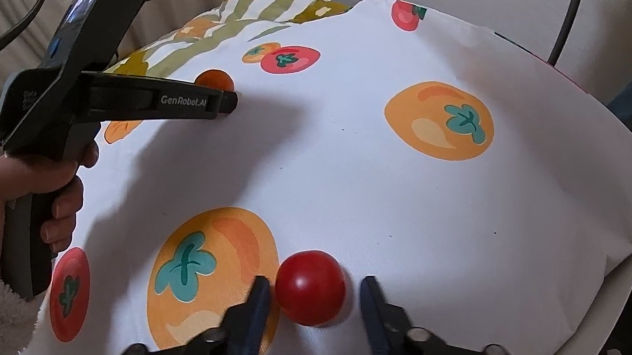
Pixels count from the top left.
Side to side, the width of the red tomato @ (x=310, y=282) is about 3.2 cm.
